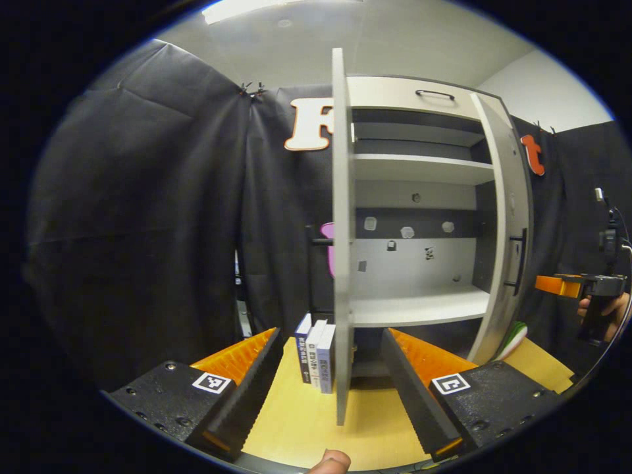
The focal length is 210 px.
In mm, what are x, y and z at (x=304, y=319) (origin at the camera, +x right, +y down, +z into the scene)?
(-41, 301, 629)

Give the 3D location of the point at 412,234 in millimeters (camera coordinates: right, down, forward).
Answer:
(340, -10, 687)

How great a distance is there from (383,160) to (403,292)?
0.50 m

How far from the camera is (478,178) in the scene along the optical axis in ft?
1.69

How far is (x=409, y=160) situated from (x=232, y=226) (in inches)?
25.17

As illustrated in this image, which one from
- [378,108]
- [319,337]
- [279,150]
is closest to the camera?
[378,108]

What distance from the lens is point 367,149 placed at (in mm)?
689

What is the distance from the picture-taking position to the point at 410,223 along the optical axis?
2.248ft

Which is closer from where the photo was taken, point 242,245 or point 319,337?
point 319,337

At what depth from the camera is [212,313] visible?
1.988 feet

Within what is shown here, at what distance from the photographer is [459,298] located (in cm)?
54.2

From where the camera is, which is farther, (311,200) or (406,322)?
(311,200)

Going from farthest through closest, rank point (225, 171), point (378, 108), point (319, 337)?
point (225, 171) > point (319, 337) > point (378, 108)

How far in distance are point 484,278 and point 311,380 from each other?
0.72 meters

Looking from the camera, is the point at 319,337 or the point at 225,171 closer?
the point at 319,337

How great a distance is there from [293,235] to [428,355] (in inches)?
30.10

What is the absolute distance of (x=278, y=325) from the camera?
34.27 inches

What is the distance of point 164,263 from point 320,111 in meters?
0.85

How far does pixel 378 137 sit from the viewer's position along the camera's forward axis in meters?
0.67

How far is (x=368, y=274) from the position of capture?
72.1cm

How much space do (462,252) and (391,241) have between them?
29.5 centimetres

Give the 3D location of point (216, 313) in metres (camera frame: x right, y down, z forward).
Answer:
(-0.349, 0.297, 0.628)

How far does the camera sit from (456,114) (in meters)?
0.38
